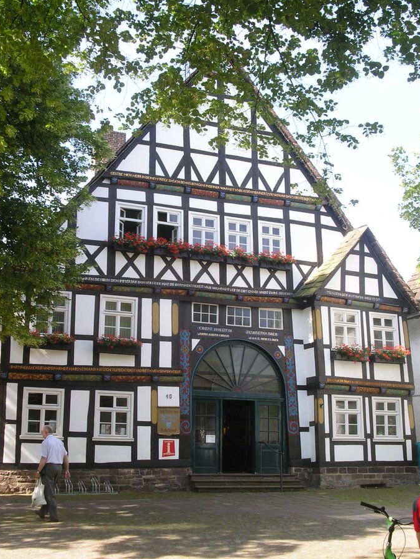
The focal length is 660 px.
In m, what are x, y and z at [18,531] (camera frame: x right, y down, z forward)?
(-3.12, 4.12, 10.71)

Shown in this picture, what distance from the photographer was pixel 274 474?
65.9 feet

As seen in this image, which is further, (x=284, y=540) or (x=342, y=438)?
(x=342, y=438)

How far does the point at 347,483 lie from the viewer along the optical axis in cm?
2045

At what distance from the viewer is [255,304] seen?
69.8 feet

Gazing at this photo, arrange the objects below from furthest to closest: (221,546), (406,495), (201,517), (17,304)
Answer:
1. (406,495)
2. (17,304)
3. (201,517)
4. (221,546)

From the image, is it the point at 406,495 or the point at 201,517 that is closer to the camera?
the point at 201,517

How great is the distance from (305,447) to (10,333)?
10128 mm

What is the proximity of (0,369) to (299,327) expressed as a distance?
945cm

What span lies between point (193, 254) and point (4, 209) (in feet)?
23.2

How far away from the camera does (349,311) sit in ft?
72.3

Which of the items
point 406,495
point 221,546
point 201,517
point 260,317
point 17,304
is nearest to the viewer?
point 221,546

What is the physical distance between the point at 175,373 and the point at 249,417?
337 cm

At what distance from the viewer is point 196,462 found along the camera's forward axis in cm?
1971

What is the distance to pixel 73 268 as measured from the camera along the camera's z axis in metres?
16.4

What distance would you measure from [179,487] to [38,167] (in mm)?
9758

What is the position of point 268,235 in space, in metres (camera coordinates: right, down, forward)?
(1.94, -1.47, 22.20)

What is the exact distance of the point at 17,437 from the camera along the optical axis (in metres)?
17.8

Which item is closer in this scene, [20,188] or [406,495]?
[20,188]

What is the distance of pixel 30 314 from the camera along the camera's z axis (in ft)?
52.3

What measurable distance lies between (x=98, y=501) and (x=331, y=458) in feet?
26.5

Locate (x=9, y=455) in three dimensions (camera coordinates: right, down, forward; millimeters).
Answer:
(-5396, 4720, 17650)

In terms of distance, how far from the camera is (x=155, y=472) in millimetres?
18850
